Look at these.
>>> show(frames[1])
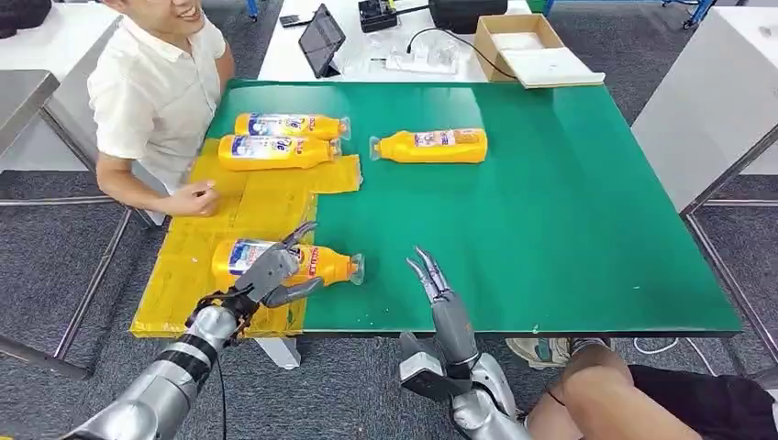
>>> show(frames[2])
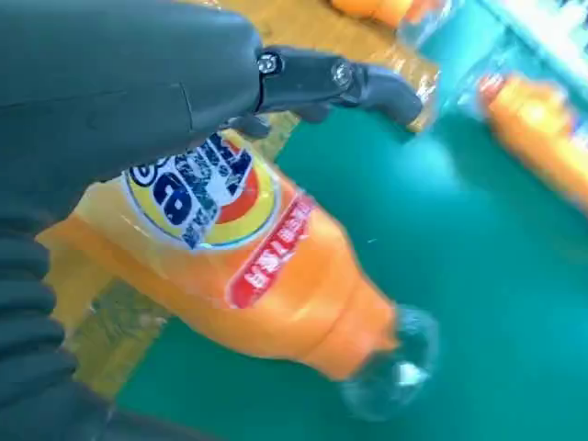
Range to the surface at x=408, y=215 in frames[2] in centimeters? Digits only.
33
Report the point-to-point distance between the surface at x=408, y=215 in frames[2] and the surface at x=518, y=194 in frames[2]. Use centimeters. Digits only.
19
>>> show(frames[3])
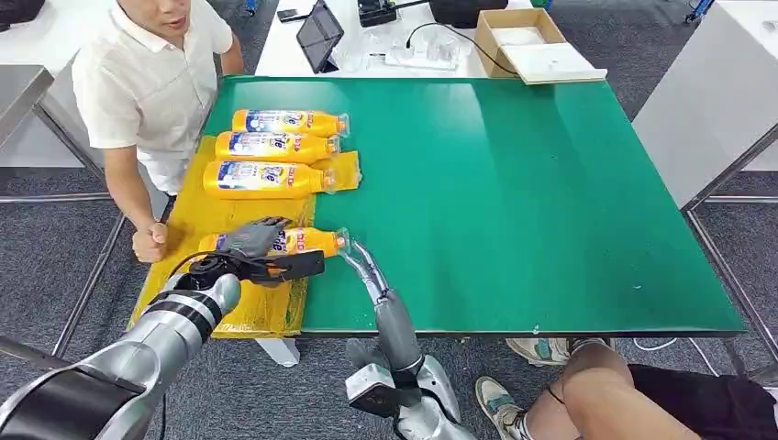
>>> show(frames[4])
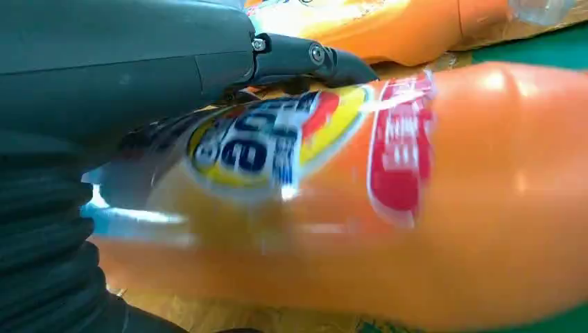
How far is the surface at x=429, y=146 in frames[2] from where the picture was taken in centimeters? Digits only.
39
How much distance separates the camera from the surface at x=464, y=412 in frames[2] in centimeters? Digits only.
27
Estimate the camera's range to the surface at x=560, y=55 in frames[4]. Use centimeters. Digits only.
19
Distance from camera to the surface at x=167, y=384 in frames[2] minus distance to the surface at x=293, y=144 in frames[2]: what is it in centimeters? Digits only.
-11
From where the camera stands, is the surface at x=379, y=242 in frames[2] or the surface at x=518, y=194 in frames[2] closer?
surface at x=379, y=242 in frames[2]
